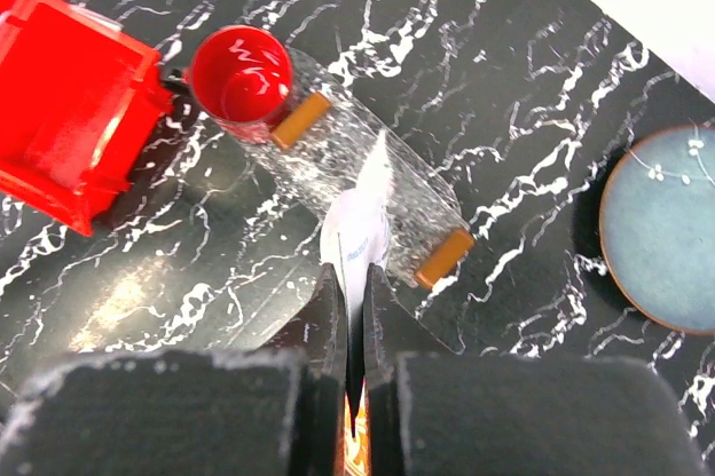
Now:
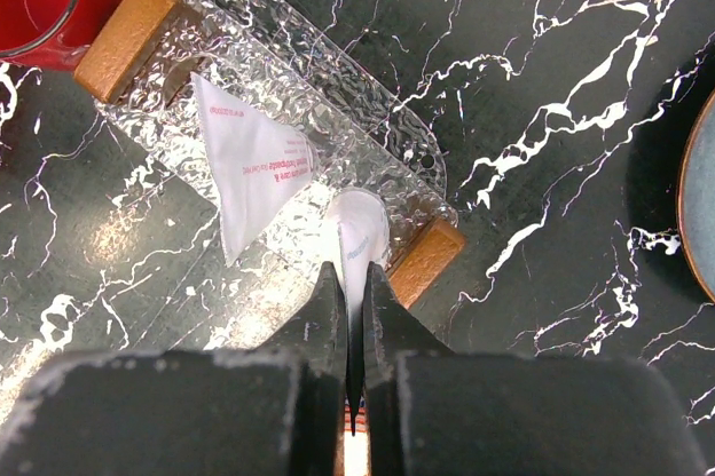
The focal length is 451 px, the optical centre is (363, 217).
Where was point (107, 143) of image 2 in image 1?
[250, 185]
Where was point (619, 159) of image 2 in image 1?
[565, 212]
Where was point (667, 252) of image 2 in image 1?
[600, 273]
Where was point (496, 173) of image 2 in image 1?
[491, 216]
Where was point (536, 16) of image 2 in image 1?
[512, 127]
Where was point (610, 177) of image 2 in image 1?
[560, 223]
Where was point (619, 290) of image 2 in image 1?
[572, 297]
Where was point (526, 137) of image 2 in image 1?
[508, 196]
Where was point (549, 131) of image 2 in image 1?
[522, 193]
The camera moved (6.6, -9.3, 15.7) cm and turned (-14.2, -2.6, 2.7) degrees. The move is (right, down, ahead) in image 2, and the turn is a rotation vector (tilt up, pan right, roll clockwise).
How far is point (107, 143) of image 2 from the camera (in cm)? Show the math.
Same point in image 1: (250, 185)
Lens distortion: small
With the camera's turn undone = (250, 185) rotated by (14.2, 2.6, -2.7) degrees = (263, 74)
Disparity in x = 263 - 107 = 156 px
Pixels from centre = 263 - 363 = -100 px
Depth = (focal length * move right - pixels from centre * move ahead) / disparity = (451 * 6.6 - (-100) * 15.7) / 156 = (2976.6 - (-1570)) / 156 = 4546.6 / 156 = 29.1 cm
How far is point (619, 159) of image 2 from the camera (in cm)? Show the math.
Same point in image 1: (565, 212)
Lens distortion: small
With the camera's turn undone = (565, 212) rotated by (14.2, 2.6, -2.7) degrees = (595, 85)
Disparity in y = 85 - 159 = -74 px
Pixels from centre = 85 - 217 = -132 px
Depth = (focal length * move down - pixels from centre * move ahead) / disparity = (451 * (-9.3) - (-132) * 15.7) / (-74) = (-4194.3 - (-2072.4)) / (-74) = -2121.9 / (-74) = 28.7 cm
